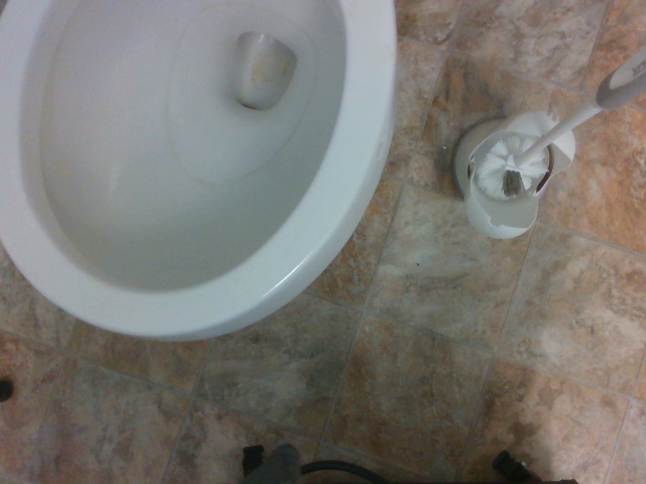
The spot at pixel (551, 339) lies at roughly 82.8 cm from the camera.
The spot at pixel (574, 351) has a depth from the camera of 82.6 cm.
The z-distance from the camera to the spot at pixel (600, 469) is 81.9 cm.
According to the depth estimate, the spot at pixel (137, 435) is 84.2 cm from the camera.
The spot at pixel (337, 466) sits 82.5 cm from the camera.
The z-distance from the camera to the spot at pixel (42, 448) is 84.5 cm.
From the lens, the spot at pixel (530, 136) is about 75.0 cm away.
